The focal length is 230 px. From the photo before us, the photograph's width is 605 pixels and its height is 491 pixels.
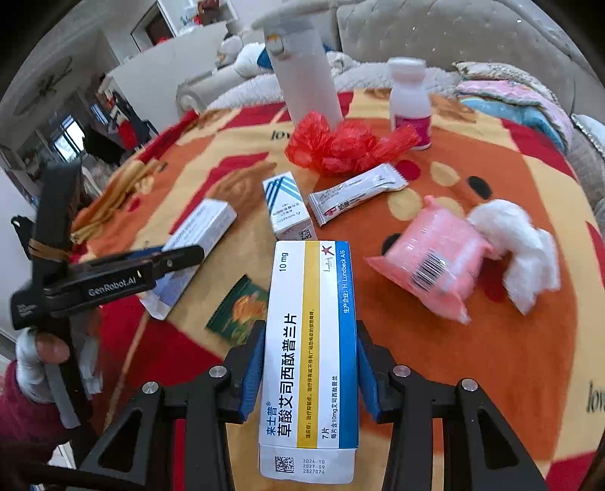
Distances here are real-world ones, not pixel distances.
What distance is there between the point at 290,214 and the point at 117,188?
47.1 cm

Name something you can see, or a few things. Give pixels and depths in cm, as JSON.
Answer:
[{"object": "blue-striped small box", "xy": [287, 206], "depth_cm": 17.6}, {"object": "white sachet", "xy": [355, 192], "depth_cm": 18.5}, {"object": "green packet", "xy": [238, 309], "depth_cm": 15.9}, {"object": "crumpled red plastic bag", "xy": [344, 145], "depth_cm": 18.6}, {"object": "white bottle", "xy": [410, 101], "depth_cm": 17.8}, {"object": "pink pack", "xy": [434, 260], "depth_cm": 12.2}]

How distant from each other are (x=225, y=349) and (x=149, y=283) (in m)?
0.073

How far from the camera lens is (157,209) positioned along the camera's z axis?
306mm

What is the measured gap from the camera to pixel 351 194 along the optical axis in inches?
7.27

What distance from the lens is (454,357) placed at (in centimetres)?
11.4

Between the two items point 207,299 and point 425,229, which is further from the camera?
point 207,299

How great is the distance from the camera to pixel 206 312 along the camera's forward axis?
0.182m

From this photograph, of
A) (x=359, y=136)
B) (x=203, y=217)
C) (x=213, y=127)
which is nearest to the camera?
(x=359, y=136)

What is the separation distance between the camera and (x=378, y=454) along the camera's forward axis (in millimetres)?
98

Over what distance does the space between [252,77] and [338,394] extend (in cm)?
191.3

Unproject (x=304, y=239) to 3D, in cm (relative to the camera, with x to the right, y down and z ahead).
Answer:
(0.0, -2.2, 17.6)

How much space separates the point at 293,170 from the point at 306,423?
244mm

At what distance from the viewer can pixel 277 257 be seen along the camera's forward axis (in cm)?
12.7

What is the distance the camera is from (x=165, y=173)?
1.177 feet

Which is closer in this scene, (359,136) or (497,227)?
(497,227)

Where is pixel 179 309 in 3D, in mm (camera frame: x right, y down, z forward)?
(-115, 38, 192)

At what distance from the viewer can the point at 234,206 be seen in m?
0.245
